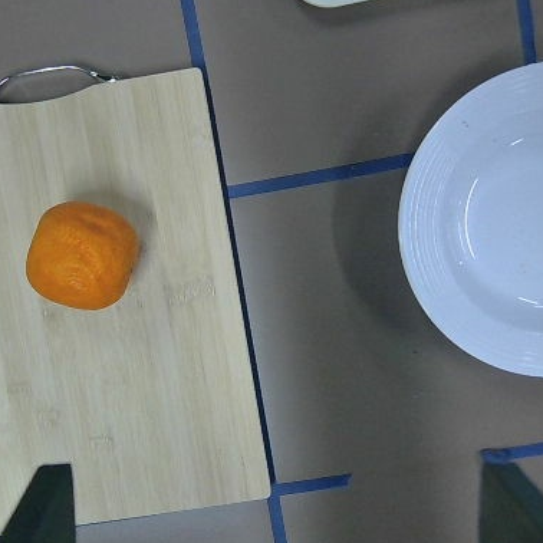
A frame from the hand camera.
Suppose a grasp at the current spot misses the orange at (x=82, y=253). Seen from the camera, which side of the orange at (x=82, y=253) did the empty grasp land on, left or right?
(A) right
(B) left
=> A
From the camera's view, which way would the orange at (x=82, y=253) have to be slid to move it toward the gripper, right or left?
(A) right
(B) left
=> A
